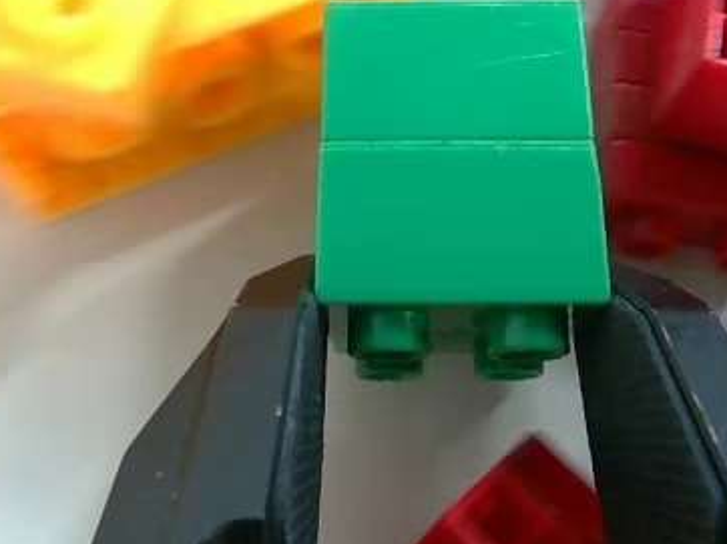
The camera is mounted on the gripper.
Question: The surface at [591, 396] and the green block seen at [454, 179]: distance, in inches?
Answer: 1.1 inches

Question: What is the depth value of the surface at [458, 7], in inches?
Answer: 3.6 inches

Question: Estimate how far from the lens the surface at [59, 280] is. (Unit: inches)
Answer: 4.5 inches

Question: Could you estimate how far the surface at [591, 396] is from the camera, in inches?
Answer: 3.4 inches

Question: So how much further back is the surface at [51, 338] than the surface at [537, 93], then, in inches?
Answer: 1.0 inches

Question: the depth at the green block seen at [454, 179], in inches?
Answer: 3.3 inches

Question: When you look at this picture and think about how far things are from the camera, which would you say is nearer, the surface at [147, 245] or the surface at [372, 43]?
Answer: the surface at [372, 43]

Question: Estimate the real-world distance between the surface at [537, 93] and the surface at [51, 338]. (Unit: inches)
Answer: 2.9 inches

